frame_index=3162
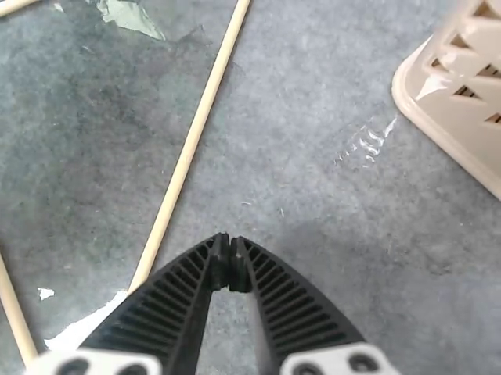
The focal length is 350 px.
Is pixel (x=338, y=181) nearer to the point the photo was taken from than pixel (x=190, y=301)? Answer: no
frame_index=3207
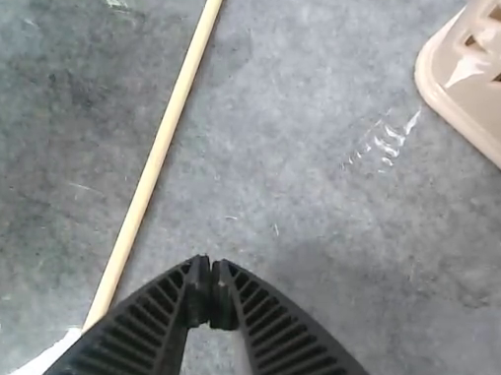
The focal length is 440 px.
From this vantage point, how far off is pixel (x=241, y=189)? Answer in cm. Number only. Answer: 16.9
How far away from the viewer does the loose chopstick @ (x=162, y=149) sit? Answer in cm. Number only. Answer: 17.0
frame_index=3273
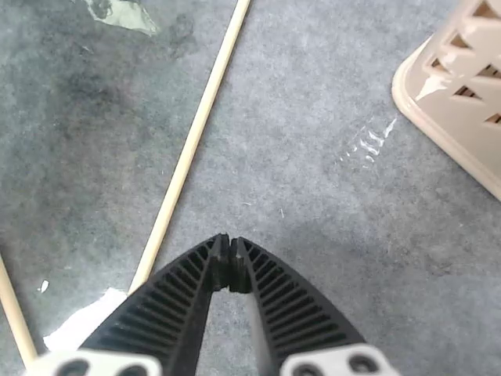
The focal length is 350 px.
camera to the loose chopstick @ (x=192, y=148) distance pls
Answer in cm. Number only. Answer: 17.0
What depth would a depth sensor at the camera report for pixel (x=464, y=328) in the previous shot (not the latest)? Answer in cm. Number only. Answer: 15.8
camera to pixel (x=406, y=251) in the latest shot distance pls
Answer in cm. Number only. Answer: 16.2
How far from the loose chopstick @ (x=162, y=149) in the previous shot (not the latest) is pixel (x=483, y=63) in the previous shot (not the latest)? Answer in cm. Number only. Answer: 11.3
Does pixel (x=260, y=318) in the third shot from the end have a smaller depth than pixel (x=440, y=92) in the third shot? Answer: yes
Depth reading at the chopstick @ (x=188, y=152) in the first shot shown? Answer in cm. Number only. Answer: 17.0
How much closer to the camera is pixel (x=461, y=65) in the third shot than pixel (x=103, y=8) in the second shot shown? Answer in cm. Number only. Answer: 5.7
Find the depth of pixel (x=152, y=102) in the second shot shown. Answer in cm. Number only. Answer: 17.7
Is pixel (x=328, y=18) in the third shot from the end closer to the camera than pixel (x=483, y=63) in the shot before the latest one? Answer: no
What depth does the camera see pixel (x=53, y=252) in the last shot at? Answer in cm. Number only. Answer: 16.5
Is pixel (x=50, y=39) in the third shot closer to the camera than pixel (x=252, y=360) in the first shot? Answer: no
